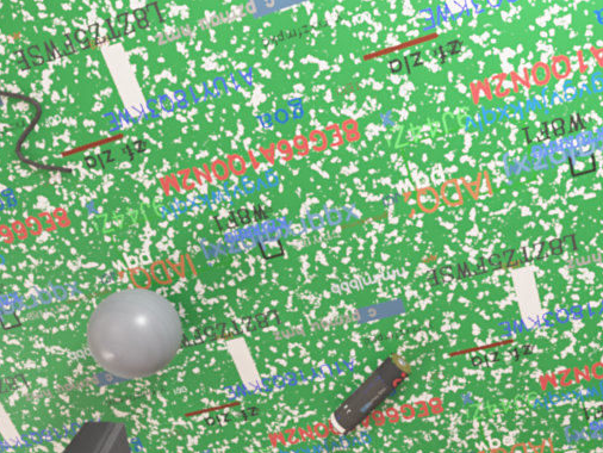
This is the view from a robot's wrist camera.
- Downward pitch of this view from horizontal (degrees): 70
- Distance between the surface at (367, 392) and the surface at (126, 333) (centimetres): 15.5
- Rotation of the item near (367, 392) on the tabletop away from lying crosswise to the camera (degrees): 53
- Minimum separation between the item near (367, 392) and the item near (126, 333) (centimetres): 11.1
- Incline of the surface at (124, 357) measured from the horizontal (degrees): 9
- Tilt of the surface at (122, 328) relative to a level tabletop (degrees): 34
